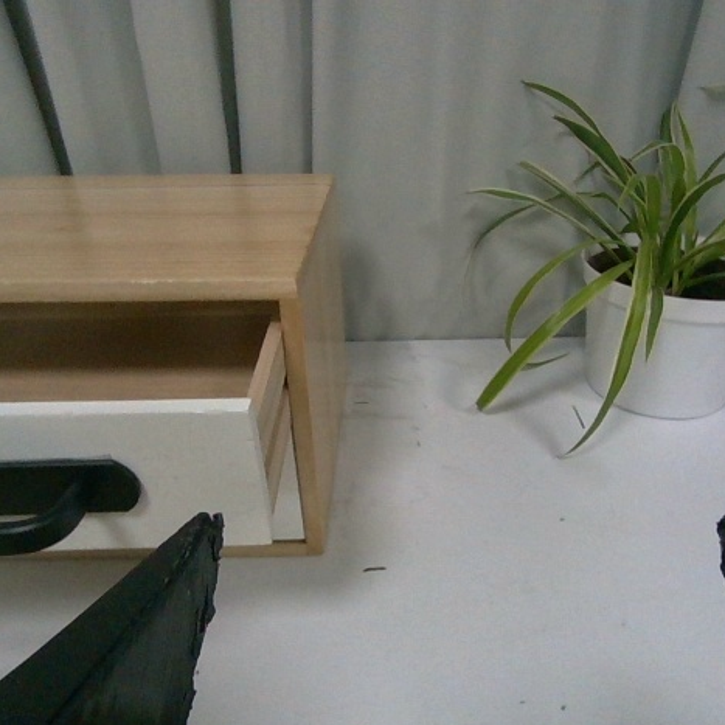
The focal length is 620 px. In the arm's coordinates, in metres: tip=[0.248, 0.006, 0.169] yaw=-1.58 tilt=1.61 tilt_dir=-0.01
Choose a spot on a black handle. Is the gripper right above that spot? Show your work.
Black handle: pixel (10, 506)
Spot straight below the gripper: below the picture
Gap right in the picture ~ -0.176 m
Gap up in the picture ~ 0.128 m
Picture right, in the arm's axes = (cos(yaw), sin(yaw)) = (cos(-1.58), sin(-1.58)) = (-0.009, -1.000)
Picture up, in the arm's axes = (-sin(yaw), cos(yaw)) = (1.000, -0.009)
Move = gap right * picture right + gap up * picture up = -0.176 * (-0.009, -1.000) + 0.128 * (1.000, -0.009) = (0.130, 0.175) m
New position = tip + move = (0.248, 0.006) + (0.130, 0.175) = (0.378, 0.181) m
Distance to move = sqrt(0.130**2 + 0.175**2) = 0.218 m
Lined up (within 0.02 m)? 0.218 >= 0.02, so no
